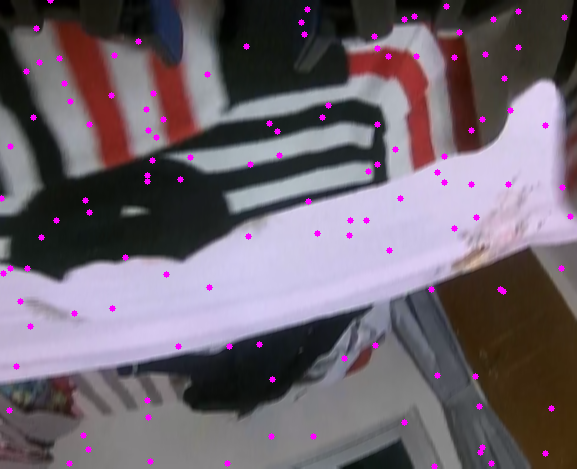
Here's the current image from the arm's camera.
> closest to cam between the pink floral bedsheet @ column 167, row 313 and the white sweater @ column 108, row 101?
white sweater
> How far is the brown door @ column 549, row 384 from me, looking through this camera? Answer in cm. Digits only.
192.0
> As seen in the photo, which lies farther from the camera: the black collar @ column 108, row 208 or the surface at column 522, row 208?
surface at column 522, row 208
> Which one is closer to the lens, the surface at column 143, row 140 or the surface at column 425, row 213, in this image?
surface at column 143, row 140
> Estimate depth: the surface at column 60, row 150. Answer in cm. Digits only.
19.8
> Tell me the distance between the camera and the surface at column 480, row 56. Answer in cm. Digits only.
26.1
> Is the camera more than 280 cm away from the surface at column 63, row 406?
nope
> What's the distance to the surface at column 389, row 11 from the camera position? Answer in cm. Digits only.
7.7
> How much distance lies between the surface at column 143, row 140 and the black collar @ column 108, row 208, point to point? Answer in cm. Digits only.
6.7
